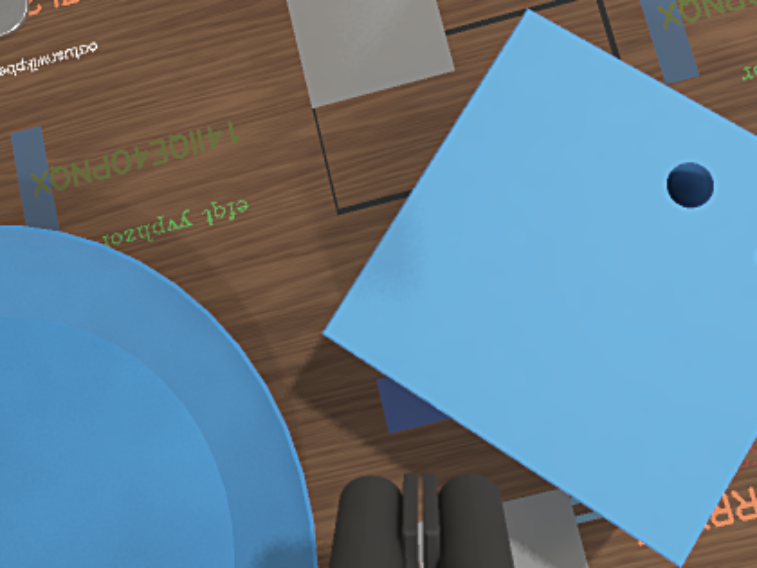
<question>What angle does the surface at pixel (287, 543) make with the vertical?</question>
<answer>64°</answer>
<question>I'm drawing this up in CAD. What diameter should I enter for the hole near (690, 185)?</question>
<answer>0.012m</answer>
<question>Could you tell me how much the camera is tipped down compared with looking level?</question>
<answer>82°</answer>
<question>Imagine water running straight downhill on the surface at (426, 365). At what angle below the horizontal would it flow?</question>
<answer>0°</answer>
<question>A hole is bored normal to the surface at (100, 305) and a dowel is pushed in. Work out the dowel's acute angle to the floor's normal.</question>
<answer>24°</answer>
